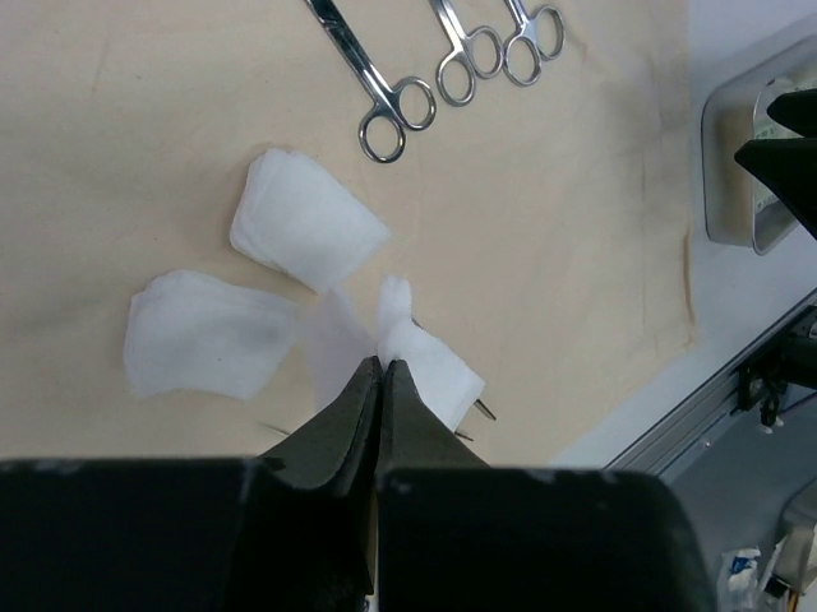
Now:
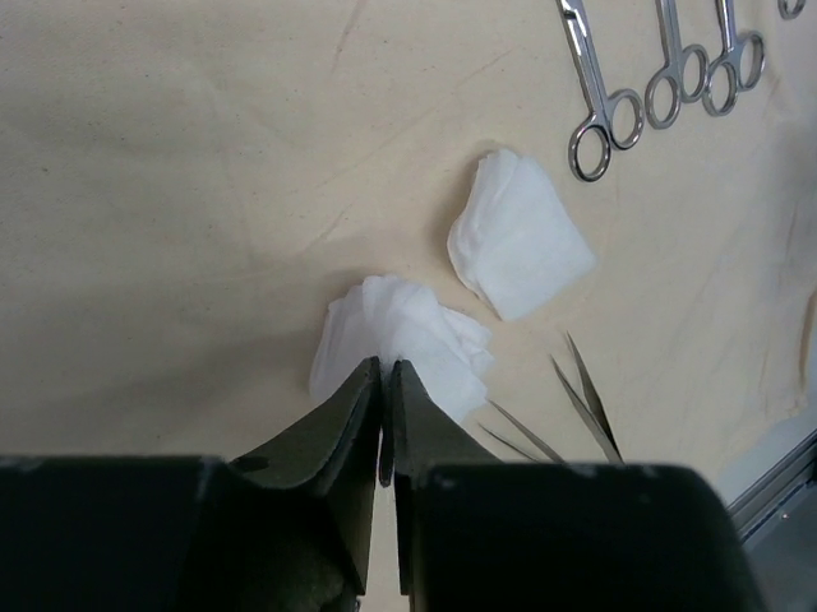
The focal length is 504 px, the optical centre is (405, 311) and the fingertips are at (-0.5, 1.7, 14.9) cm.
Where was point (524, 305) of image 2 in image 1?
[331, 278]
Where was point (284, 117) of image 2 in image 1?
[53, 151]
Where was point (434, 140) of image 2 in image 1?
[207, 151]
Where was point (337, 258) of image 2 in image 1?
[132, 260]
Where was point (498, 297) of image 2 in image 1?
[302, 274]
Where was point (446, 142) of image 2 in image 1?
[220, 150]
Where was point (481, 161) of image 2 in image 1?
[253, 162]
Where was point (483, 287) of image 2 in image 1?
[284, 268]
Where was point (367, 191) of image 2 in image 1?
[148, 202]
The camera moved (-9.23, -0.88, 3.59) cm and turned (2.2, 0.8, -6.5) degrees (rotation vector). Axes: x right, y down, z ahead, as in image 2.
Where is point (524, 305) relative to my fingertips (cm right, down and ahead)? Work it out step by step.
In image 1: (331, 278)
Lens distortion: small
Without the rotation = (331, 278) rotated by (-2.2, -0.8, 6.5) degrees = (327, 289)
Shift in x = 327 − 524 = -197 px
Pixels from centre = 327 − 405 = -78 px
Depth = (focal length × move right − pixels from centre × move ahead) ÷ shift = (504 × (-9.23) − (-78) × 3.59) ÷ (-197) = (-4651.92 − (-280.02)) ÷ (-197) = -4371.9 ÷ (-197) = 22.2 cm
Right of the camera = (x − centre x) × depth ÷ focal length = (524 − 405) × 22.2 ÷ 504 = 5.2 cm
Down from the camera = (y − centre y) × depth ÷ focal length = (305 − 311) × 22.2 ÷ 504 = -0.3 cm
From the fingertips = (right, down, depth) − fingertips = (5.2, -0.3, 22.2) − (-0.5, 1.7, 14.9) = (5.7, -2.0, 7.3) cm
Between the fingers? no
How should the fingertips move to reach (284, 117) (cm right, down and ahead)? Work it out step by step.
In image 1: (53, 151)
Lens distortion: small
Without the rotation = (53, 151) rotated by (-2.2, -0.8, 6.5) degrees = (66, 132)
Shift in x = 66 − 284 = -218 px
Pixels from centre = 66 − 405 = -339 px
Depth = (focal length × move right − pixels from centre × move ahead) ÷ shift = (504 × (-9.23) − (-339) × 3.59) ÷ (-218) = (-4651.92 − (-1217.01)) ÷ (-218) = -3434.91 ÷ (-218) = 15.8 cm
Right of the camera = (x − centre x) × depth ÷ focal length = (284 − 405) × 15.8 ÷ 504 = -3.8 cm
Down from the camera = (y − centre y) × depth ÷ focal length = (117 − 311) × 15.8 ÷ 504 = -6.1 cm
From the fingertips = (right, down, depth) − fingertips = (-3.8, -6.1, 15.8) − (-0.5, 1.7, 14.9) = (-3.3, -7.8, 0.9) cm
Between the fingers? no
